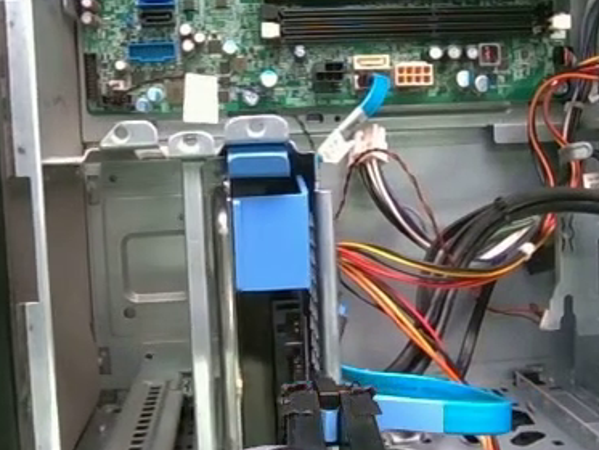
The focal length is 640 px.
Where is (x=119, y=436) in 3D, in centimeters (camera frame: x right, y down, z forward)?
(-7.4, 8.6, 26.3)

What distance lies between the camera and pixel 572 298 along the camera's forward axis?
29.7 centimetres

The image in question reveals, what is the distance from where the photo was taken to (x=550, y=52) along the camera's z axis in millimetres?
327

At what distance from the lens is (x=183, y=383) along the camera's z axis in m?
0.32

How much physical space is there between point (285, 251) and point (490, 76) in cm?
19.5

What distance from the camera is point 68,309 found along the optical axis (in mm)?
274

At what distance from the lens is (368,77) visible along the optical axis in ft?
0.98

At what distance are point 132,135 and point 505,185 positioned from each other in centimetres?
23.4

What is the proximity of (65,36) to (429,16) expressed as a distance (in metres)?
0.17

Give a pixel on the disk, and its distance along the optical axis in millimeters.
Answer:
[268,241], 178 millimeters

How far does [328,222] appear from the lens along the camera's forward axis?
0.19 metres

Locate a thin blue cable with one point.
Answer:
(429, 400)

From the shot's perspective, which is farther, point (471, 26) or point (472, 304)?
point (472, 304)

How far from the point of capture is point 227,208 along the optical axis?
0.18 m

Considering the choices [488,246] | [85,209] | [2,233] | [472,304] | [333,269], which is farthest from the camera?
[472,304]

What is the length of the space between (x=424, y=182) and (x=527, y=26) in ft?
0.31

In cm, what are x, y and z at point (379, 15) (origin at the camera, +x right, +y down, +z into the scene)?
(4.0, -10.4, 31.1)

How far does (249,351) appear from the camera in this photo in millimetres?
186

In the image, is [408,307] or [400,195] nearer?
[408,307]
